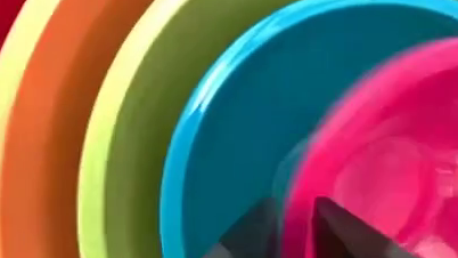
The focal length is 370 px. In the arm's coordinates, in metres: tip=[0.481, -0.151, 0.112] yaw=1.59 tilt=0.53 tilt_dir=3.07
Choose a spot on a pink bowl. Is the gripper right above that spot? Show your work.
Pink bowl: at (457, 170)
Spot straight below the gripper: (289, 211)
Gap right in the picture ≈ 0.059 m
Gap up in the picture ≈ 0.014 m
Picture right, in the arm's axes = (cos(yaw), sin(yaw)) = (cos(1.59), sin(1.59)) = (-0.019, 1.000)
Picture up, in the arm's axes = (-sin(yaw), cos(yaw)) = (-1.000, -0.019)
Move = gap right × picture right + gap up × picture up = 0.059 × (-0.019, 1.000) + 0.014 × (-1.000, -0.019) = (-0.015, 0.059) m
New position = tip + move = (0.481, -0.151) + (-0.015, 0.059) = (0.466, -0.092) m
Length of the move = √((-0.015)² + 0.059²) = 0.061 m
Lined up (within 0.02 m)? 0.061 ≥ 0.02, so no
